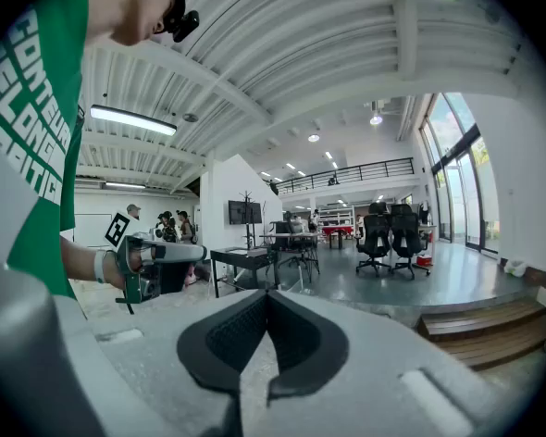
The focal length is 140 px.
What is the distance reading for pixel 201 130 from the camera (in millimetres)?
1990

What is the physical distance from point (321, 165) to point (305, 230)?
545.4 cm

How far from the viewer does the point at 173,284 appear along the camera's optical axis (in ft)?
0.635

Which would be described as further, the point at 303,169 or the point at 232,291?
the point at 303,169

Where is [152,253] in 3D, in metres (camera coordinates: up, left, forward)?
(-0.050, 0.177, 0.162)

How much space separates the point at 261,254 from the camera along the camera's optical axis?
1.680 m

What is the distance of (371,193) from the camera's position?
20.827ft

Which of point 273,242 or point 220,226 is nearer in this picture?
point 220,226

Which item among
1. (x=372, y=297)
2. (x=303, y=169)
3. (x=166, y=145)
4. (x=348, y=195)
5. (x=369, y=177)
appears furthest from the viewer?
(x=303, y=169)

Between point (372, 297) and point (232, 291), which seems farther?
point (232, 291)

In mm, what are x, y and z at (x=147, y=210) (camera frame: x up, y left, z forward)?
(301, 4424, 3923)

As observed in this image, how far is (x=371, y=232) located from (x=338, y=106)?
191.5 cm

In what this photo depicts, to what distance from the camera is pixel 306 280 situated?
2.130 m

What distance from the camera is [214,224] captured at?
2.787 m

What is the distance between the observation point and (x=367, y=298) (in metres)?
1.351

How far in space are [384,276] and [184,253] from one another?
2705mm

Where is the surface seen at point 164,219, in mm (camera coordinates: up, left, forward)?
(-18, 2036, 2217)

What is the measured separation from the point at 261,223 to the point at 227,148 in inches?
110.54

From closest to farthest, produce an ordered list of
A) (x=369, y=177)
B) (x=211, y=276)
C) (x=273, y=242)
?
(x=211, y=276), (x=273, y=242), (x=369, y=177)

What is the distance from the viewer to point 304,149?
7.476 meters

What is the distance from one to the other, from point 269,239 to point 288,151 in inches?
218.31

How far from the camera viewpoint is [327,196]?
7.062 metres

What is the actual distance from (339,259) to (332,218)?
4.440 m
